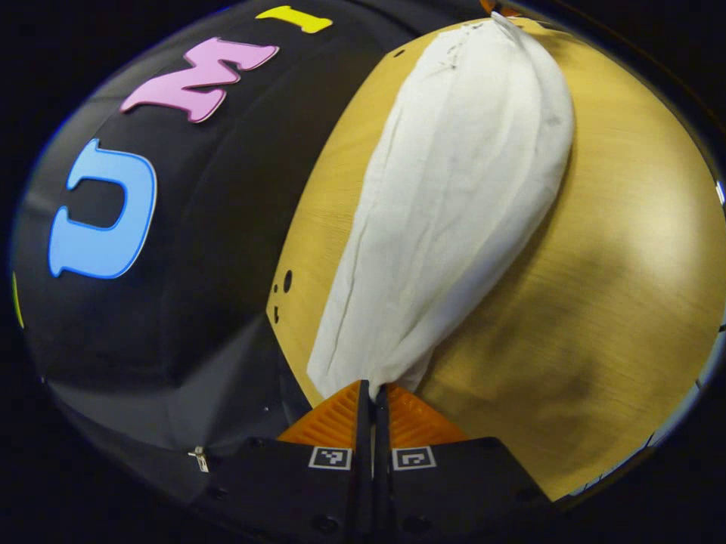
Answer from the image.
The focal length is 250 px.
Input: Estimate the distance between the camera and the black cloth wall @ (215, 249).
Output: about 48 cm
Input: Which has the larger distance to the camera, the surface at (346, 441) or the surface at (430, 199)?
Output: the surface at (430, 199)
Input: Determine whether the surface at (330, 438) is positioned farther from the camera than the surface at (481, 392).
Output: no
Input: How far away from the viewer does the surface at (552, 168) sit?
Output: about 11 cm
Input: The surface at (442, 449) — depth?
Output: about 6 cm
Input: How far from the camera would you say the surface at (192, 333) is?
Output: about 48 cm
